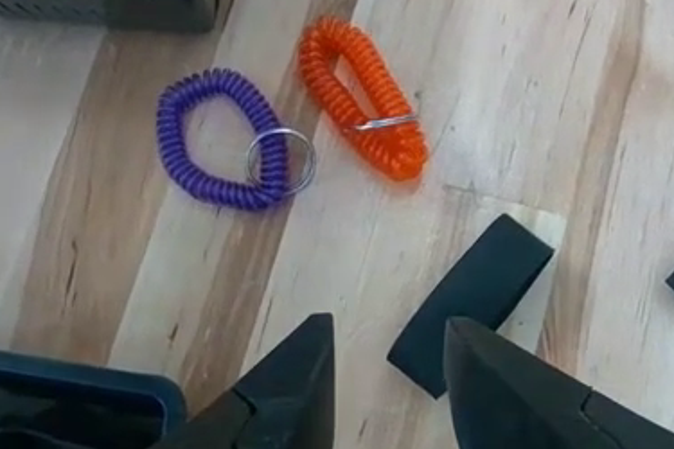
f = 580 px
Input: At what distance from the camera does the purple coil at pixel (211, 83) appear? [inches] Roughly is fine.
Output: About 8in.
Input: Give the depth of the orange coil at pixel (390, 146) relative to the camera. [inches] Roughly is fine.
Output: About 7in.
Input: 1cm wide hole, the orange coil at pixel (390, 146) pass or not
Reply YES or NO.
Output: NO.
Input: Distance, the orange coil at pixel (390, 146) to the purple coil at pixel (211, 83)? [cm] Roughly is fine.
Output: About 7cm.
